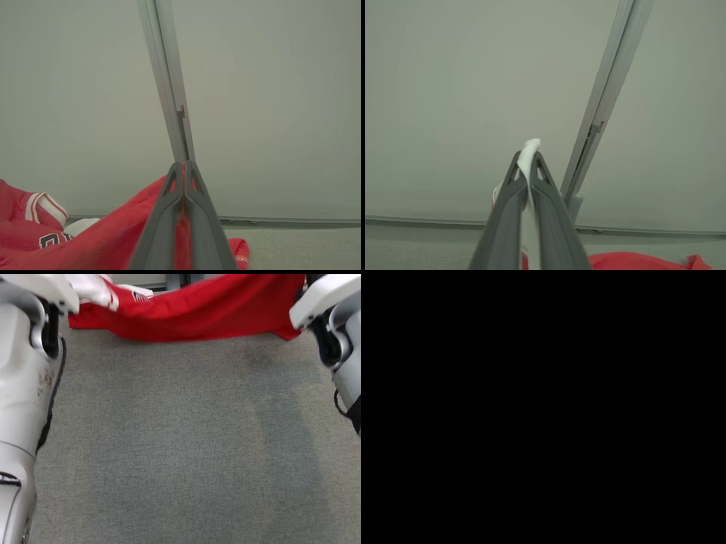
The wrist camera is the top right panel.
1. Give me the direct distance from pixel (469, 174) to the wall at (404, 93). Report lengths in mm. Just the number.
211
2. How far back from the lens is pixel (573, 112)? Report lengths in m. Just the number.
0.394
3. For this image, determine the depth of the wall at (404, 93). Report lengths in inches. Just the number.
12.4
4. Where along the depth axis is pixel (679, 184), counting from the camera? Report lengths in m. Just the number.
0.540
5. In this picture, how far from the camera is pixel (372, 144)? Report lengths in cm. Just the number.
34.6
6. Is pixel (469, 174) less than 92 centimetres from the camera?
yes
